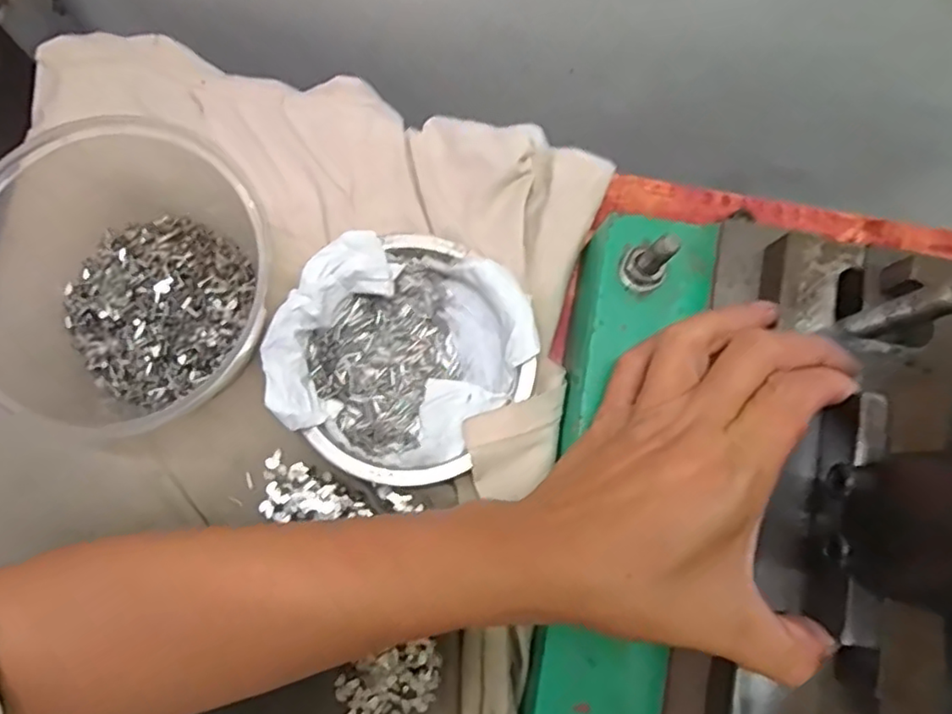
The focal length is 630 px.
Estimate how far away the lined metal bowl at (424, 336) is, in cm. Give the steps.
Edge pixels: (260, 350), (540, 350)
Real span ≈ 14.1 cm
Span in pixels = 540 − 260 = 280 px
Distance from the camera = focal length × real span ÷ span in pixels = 630 × 14.1 ÷ 280 = 31.7 cm
